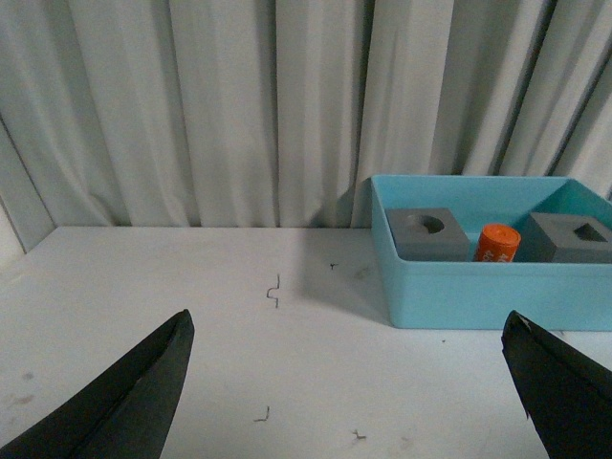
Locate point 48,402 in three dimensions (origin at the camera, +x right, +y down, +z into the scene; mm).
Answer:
(-257, 167, 378)

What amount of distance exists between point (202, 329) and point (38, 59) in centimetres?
42.2

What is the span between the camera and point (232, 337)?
1.481ft

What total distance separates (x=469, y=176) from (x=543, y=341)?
1.826 ft

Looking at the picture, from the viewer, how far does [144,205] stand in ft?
2.065

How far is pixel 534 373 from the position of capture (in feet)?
0.287

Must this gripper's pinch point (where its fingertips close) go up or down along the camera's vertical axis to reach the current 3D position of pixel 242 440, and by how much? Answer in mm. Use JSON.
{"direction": "down", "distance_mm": 165}

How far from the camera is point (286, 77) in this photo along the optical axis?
1.682 ft

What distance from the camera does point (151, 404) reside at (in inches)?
3.10

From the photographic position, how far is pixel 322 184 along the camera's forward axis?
610mm

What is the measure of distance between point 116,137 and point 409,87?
0.426 metres

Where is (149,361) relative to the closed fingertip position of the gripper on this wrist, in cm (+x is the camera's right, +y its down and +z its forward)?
(-4.1, 0.5, -2.4)

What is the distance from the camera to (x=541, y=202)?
61.1 cm

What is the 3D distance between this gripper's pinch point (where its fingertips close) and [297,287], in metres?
0.428

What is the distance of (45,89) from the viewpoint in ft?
1.726

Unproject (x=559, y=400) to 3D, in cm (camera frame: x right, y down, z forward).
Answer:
(5.4, 3.5, 8.0)

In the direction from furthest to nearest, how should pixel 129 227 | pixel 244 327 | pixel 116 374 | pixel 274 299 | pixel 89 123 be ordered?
pixel 129 227, pixel 89 123, pixel 274 299, pixel 244 327, pixel 116 374

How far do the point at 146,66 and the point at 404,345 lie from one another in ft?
1.602

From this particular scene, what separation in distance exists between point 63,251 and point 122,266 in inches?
4.53

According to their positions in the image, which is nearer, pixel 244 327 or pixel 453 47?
pixel 244 327

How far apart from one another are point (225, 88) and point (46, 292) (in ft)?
1.218

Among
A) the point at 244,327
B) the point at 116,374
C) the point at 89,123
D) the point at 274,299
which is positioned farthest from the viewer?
the point at 89,123

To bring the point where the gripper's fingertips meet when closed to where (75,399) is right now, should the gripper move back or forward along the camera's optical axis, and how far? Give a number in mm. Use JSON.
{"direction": "back", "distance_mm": 33}

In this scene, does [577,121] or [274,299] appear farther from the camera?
[577,121]

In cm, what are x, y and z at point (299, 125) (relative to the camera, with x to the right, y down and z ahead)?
(-0.8, -15.6, 54.4)

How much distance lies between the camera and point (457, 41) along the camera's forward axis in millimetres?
509
